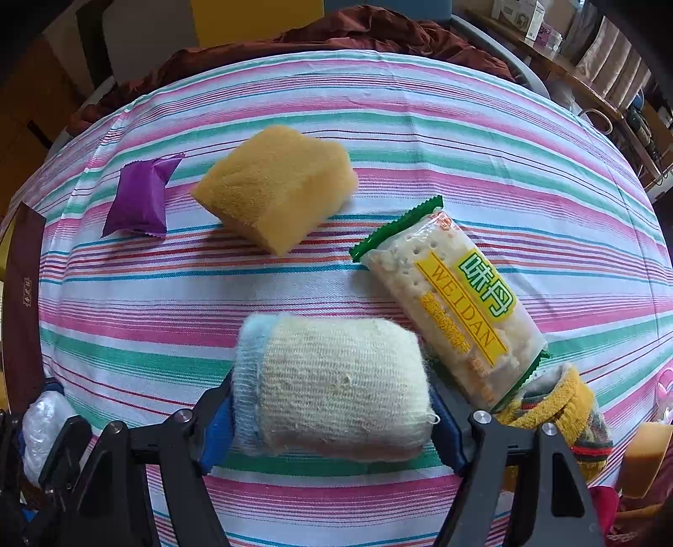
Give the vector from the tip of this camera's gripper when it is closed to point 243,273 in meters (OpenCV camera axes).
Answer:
(-0.047, -0.047, 0.002)

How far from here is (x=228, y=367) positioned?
0.118 m

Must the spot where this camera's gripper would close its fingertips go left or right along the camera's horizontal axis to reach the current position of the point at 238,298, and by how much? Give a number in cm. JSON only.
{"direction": "left", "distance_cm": 4.9}

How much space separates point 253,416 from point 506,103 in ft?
1.172

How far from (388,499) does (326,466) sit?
1.46 inches

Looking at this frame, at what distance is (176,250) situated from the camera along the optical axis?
13.6 cm

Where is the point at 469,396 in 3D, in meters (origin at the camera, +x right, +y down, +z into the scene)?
(0.064, 0.048, 0.101)

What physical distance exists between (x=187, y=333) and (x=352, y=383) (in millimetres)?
94

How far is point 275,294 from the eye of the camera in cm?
12.8

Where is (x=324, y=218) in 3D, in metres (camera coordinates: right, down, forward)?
(-0.003, -0.039, 0.132)

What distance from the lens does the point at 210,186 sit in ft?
0.371

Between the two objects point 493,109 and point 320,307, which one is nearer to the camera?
point 320,307

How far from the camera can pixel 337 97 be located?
17.4 centimetres

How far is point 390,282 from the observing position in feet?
0.381

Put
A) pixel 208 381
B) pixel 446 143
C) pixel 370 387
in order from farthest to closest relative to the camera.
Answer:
pixel 446 143 → pixel 208 381 → pixel 370 387

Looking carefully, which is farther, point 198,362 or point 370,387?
point 198,362

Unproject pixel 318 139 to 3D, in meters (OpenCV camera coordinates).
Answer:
(-0.006, -0.078, 0.114)

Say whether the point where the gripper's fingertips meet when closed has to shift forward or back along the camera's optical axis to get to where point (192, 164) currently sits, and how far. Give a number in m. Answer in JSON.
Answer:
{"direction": "forward", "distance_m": 0.028}

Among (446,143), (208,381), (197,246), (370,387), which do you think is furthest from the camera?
(446,143)

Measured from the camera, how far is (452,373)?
105 millimetres

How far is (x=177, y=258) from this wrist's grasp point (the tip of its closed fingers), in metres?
0.109

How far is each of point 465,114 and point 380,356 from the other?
228mm

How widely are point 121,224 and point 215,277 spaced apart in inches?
3.30

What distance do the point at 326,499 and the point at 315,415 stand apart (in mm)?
63

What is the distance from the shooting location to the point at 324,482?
9.9 cm

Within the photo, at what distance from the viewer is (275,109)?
17.1 cm

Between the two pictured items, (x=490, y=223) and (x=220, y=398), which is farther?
(x=490, y=223)
